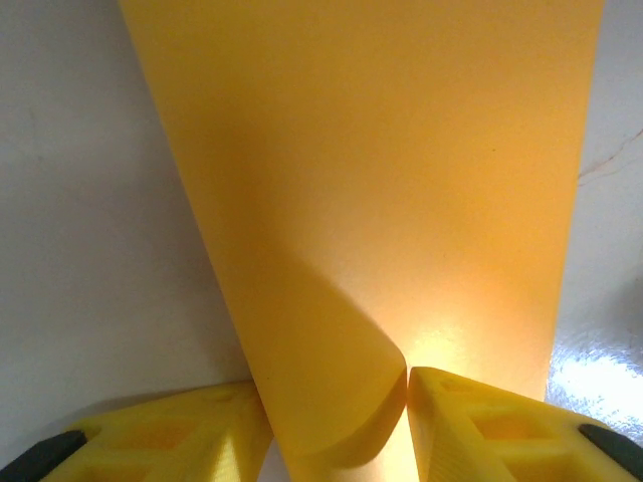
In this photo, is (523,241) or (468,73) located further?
(523,241)

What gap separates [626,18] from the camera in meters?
0.09

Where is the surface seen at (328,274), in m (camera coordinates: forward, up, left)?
(0.075, -0.007, -0.001)

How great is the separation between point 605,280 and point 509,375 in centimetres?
4.4

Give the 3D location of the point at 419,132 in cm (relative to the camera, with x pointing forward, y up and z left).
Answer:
(7.4, 2.0, -1.8)

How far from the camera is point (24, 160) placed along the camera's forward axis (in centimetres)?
5.5

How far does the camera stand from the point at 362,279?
0.08 metres

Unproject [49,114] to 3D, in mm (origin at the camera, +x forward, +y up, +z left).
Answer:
(54, 17, 38)

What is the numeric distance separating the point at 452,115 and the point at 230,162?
44 millimetres

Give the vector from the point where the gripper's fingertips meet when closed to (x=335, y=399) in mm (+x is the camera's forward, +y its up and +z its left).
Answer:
(-9, 1, -1)

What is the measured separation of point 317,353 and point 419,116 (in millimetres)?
50

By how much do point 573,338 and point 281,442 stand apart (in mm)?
106

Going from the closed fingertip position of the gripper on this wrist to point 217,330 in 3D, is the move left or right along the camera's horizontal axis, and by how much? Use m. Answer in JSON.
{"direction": "left", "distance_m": 0.022}

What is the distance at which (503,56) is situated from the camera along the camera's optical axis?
0.08 m

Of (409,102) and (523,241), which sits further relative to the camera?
(523,241)

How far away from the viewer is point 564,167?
0.316 ft

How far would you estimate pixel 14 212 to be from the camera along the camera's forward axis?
58 millimetres

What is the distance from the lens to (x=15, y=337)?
6.5 cm

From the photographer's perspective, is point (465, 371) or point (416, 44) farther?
point (465, 371)

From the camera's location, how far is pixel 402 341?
91mm

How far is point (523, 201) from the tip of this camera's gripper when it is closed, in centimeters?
6.5

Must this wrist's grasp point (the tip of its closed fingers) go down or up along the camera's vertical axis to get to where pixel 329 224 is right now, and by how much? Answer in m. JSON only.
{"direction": "up", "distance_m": 0.038}

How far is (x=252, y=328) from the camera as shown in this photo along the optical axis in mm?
73

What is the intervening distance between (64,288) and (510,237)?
0.313 ft
